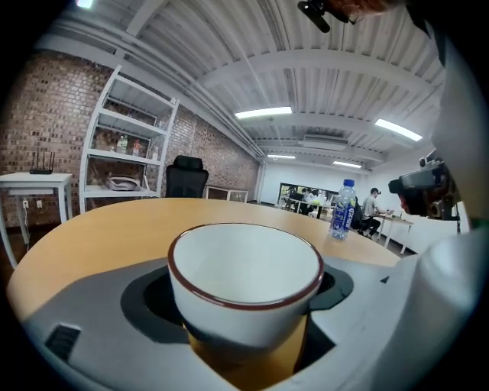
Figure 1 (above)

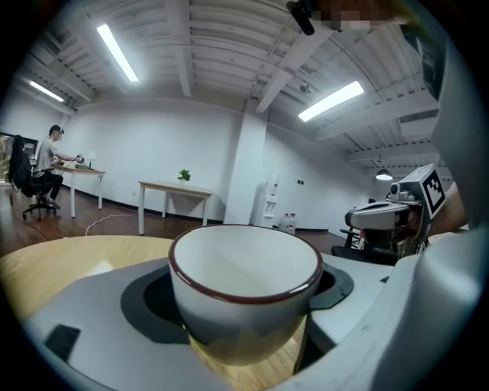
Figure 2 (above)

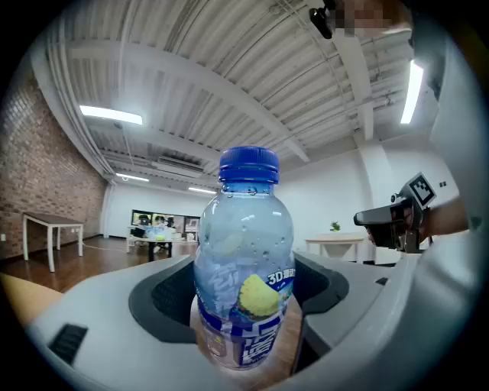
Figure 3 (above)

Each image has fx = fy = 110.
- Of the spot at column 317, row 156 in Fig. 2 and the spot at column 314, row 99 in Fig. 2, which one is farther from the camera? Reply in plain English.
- The spot at column 317, row 156 in Fig. 2 is more distant.
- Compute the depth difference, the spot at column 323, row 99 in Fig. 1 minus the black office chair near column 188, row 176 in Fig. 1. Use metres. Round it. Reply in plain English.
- Roughly 0.4 metres farther from the camera.
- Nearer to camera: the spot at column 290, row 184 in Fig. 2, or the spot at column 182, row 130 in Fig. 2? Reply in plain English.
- the spot at column 182, row 130 in Fig. 2
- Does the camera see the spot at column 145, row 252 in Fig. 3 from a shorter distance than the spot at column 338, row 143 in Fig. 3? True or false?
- false
